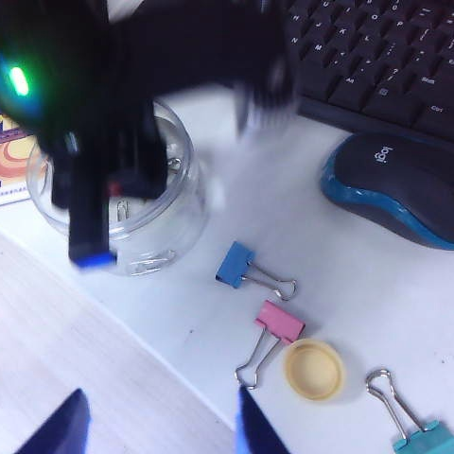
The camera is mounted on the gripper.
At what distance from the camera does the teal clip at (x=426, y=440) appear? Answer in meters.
Roughly 0.210 m from the viewpoint.

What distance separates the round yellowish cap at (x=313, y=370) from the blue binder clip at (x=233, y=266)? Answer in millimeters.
Just about 75 mm.

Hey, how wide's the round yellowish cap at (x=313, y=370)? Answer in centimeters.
Maybe 3.0 cm.

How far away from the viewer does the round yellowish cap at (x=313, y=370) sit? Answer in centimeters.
It's roughly 23.6 cm from the lens.

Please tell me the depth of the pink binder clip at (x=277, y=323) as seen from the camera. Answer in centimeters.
24.7 cm or so.

